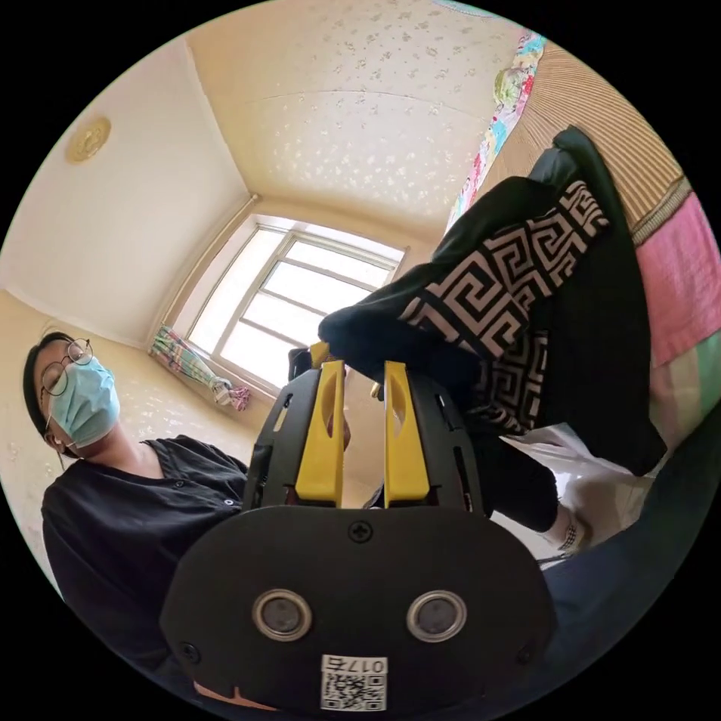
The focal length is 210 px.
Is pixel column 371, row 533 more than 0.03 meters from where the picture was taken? yep
